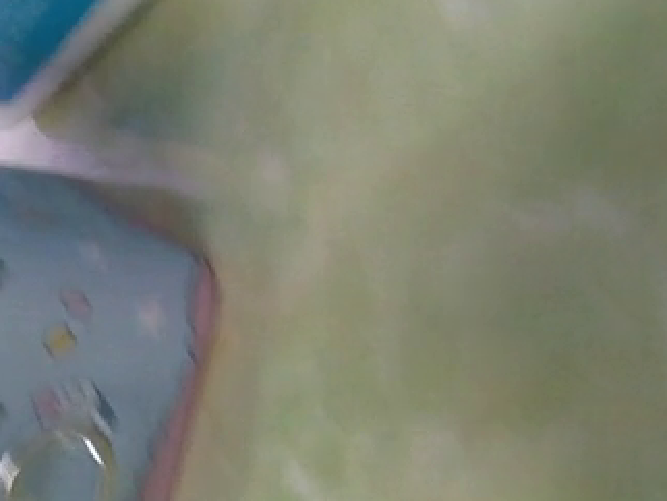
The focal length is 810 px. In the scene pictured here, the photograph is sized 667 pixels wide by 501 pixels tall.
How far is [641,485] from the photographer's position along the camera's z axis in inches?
3.90

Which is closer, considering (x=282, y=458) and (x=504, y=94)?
(x=504, y=94)

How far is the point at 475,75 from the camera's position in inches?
5.00

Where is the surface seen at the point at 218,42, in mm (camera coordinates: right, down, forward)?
(-28, -50, 193)

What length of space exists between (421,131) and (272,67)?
0.05m

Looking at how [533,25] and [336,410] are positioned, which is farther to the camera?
[336,410]

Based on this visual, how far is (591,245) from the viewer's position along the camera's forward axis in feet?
0.35

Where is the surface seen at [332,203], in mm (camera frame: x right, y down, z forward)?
(-1, -9, 151)

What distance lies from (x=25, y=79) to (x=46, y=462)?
0.411 feet

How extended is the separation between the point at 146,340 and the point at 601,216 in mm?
102

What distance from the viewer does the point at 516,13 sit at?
0.12 metres

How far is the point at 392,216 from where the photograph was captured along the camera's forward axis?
0.14 metres

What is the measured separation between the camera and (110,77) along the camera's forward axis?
24.7cm

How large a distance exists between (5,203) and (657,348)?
0.13m

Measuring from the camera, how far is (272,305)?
0.16 meters

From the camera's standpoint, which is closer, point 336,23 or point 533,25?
point 533,25

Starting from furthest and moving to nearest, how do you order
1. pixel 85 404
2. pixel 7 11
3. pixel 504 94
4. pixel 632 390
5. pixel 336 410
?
pixel 7 11, pixel 85 404, pixel 336 410, pixel 504 94, pixel 632 390

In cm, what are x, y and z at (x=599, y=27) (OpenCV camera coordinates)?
(3.4, -2.9, 11.1)

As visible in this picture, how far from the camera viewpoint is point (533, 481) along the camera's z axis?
0.11 meters

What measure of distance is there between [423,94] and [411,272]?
2.9 centimetres

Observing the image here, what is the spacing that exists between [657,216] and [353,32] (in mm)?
71

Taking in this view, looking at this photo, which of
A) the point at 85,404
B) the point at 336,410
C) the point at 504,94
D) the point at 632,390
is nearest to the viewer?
the point at 632,390

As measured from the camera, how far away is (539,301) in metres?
0.11
